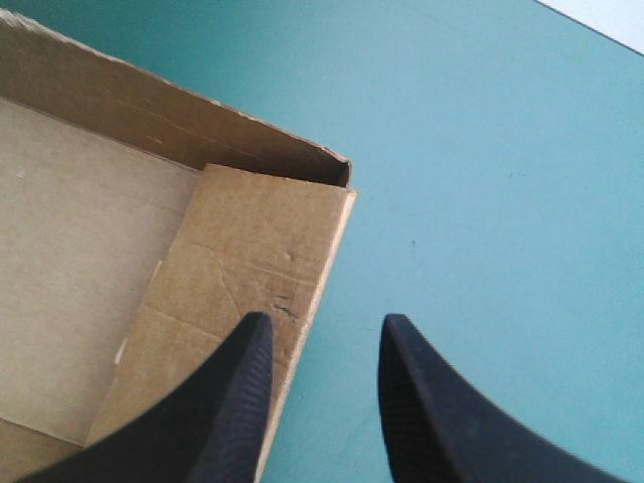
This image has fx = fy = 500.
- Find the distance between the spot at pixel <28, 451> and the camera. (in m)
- 0.253 m
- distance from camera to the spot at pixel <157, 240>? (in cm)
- 30.0 cm
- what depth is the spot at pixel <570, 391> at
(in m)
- 0.339 m
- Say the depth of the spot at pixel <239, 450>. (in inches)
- 3.3 in
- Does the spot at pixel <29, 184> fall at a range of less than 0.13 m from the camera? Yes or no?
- no
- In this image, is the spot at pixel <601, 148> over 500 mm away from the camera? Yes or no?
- no
